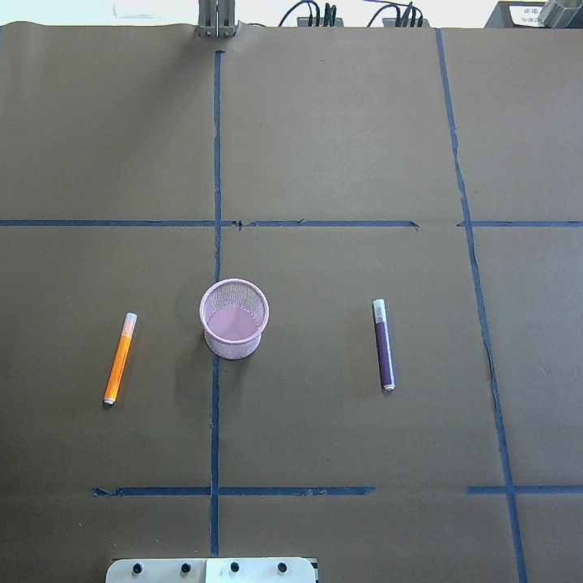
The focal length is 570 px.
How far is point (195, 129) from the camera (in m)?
0.964
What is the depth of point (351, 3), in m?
1.205
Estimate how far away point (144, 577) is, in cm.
70.8
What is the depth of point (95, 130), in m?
0.960
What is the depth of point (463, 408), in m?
0.796
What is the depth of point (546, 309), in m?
0.855
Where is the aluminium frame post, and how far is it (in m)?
(217, 18), 0.988 m
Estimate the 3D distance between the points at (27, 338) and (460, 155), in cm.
75.3
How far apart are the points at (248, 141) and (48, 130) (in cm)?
34.0
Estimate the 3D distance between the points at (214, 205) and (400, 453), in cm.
46.5
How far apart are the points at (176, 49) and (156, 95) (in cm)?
10.8
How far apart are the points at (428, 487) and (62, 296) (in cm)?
58.6
